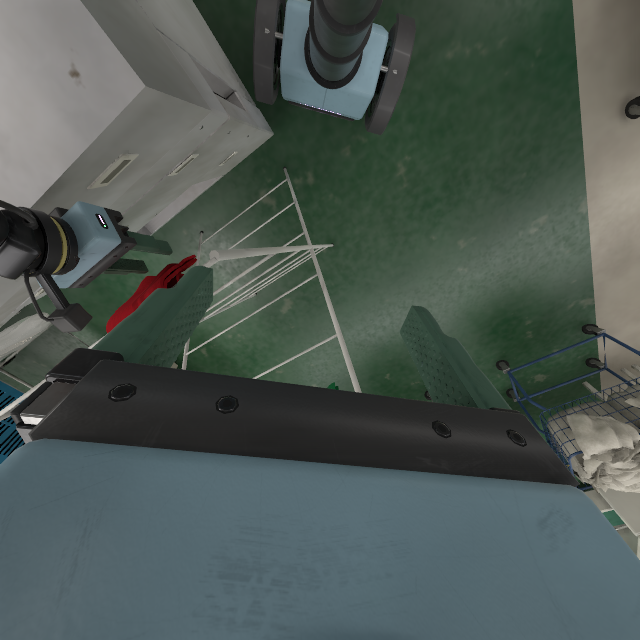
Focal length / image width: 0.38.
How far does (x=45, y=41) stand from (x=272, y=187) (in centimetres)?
127.8

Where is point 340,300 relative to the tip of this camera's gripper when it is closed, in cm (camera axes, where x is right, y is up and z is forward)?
(14.4, 12.4, 168.5)

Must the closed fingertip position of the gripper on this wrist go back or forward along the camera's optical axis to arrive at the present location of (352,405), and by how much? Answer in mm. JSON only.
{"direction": "back", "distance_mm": 88}

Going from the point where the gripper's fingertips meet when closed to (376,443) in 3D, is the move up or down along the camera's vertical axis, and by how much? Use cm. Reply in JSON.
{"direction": "down", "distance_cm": 3.6}

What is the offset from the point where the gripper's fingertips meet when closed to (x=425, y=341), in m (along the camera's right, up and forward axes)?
(0.056, -0.021, -0.020)

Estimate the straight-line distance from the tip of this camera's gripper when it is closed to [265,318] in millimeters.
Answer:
1786

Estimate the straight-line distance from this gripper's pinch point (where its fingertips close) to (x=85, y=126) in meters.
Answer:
0.345

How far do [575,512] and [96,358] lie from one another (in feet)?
0.378

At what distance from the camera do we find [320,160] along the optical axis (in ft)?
4.542

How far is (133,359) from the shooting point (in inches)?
3.09

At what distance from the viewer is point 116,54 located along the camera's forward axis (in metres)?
0.258

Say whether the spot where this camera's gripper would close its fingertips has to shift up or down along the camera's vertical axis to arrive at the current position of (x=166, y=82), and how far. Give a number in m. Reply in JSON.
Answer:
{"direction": "up", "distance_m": 0.282}

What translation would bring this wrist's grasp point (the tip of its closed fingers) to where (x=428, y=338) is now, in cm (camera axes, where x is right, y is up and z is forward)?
(5.7, -1.9, -2.0)

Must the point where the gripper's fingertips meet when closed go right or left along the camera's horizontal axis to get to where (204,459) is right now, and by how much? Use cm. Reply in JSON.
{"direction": "left", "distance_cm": 1.7}

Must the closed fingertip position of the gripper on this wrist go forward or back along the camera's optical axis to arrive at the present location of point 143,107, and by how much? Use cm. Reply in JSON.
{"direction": "forward", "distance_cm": 15.0}

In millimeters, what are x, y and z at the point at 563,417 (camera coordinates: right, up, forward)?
(1547, -619, 1696)

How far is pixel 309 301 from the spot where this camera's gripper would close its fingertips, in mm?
1687

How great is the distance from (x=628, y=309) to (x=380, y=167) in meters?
2.140

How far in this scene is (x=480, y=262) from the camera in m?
1.718

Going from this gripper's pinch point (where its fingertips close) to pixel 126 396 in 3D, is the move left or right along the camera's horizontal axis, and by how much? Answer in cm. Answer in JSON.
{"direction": "left", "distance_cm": 3.5}
